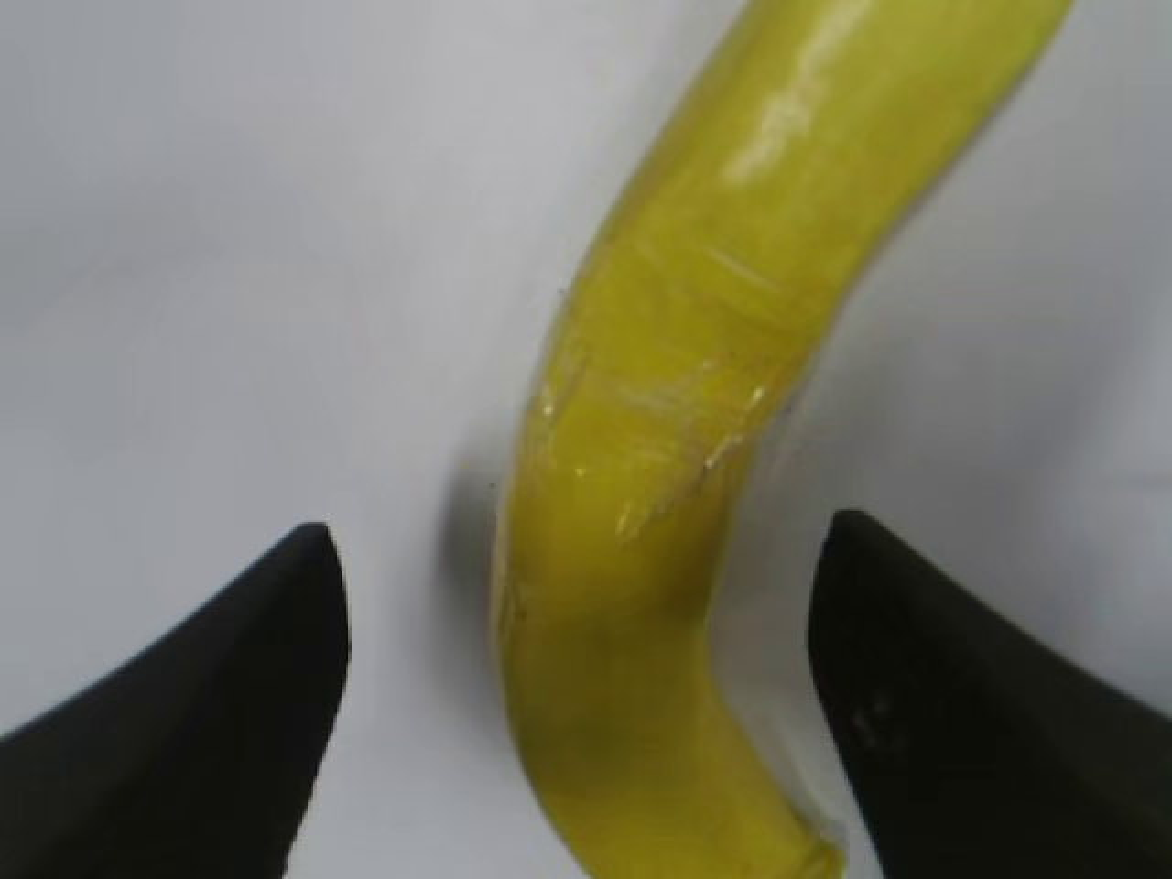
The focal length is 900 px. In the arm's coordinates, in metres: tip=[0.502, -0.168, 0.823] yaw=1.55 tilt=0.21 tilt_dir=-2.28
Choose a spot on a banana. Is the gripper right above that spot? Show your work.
Banana: at (660, 477)
Spot straight below the gripper: (600, 532)
Gap right in the picture: about 0.009 m
Gap up in the picture: about 0.008 m
Picture right, in the arm's axes = (cos(yaw), sin(yaw)) = (cos(1.55), sin(1.55)) = (0.021, 1.000)
Picture up, in the arm's axes = (-sin(yaw), cos(yaw)) = (-1.000, 0.021)
Move = gap right * picture right + gap up * picture up = 0.009 * (0.021, 1.000) + 0.008 * (-1.000, 0.021) = (-0.008, 0.009) m
Goal = tip + move = (0.502, -0.168) + (-0.008, 0.009) = (0.494, -0.159) m
Distance to move = sqrt((-0.008)^2 + 0.009^2) = 0.012 m
Lined up (within 0.02 m)? 0.012 < 0.02, so yes
